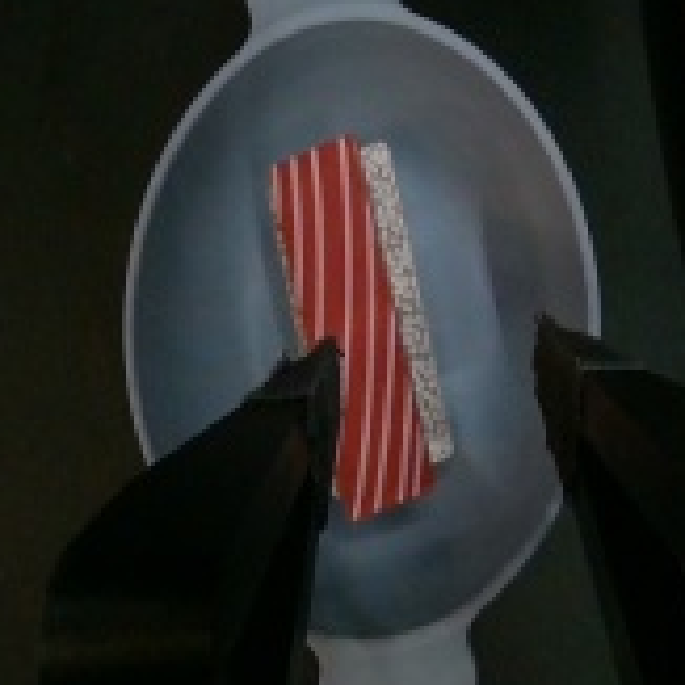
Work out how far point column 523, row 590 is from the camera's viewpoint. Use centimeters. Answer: 21.1
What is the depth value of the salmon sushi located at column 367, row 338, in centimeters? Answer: 18.1
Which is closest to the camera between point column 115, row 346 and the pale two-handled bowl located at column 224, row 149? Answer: pale two-handled bowl located at column 224, row 149
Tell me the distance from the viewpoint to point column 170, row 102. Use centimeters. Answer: 23.0
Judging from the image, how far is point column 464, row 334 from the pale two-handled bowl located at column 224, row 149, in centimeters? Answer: 8.5
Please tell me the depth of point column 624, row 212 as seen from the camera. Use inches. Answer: 8.1
